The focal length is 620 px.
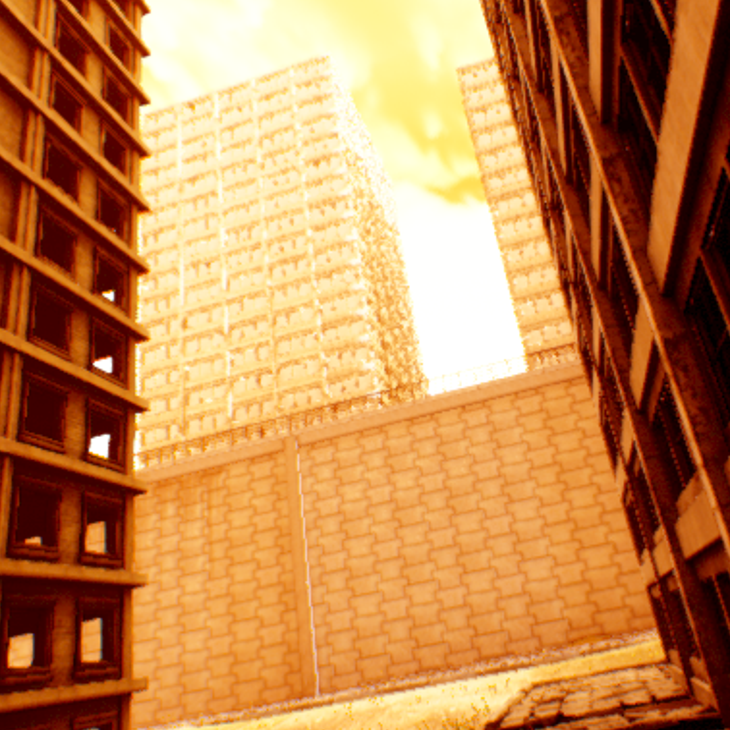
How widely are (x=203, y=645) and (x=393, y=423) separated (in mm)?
20625

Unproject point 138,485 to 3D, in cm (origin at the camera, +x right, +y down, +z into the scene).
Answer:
(-743, 412, 2198)

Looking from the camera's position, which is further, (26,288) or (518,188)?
(518,188)

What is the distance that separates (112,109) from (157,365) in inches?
1717

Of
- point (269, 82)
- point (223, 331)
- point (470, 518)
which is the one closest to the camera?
point (470, 518)

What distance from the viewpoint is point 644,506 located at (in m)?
15.6

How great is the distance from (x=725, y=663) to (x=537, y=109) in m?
13.3

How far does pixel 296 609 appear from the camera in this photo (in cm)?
4385

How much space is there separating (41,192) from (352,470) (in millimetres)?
29397

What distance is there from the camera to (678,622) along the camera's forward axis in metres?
14.2

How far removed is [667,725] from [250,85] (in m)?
83.7

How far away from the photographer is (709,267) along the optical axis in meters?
5.91

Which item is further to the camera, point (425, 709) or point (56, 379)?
point (425, 709)

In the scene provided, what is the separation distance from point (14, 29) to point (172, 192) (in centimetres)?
5628

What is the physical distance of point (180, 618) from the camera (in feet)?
153

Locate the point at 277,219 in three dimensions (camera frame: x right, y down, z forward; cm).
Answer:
(-910, -1582, 7103)

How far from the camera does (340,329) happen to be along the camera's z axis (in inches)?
2475

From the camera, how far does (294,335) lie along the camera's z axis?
64.3 meters

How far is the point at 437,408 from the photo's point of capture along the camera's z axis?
45.7m

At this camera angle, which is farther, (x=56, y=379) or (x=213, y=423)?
(x=213, y=423)

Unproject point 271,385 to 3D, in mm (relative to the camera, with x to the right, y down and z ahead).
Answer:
(-8792, 2168, 63006)

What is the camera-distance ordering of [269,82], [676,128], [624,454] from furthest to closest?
[269,82] → [624,454] → [676,128]

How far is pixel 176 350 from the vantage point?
68.8m
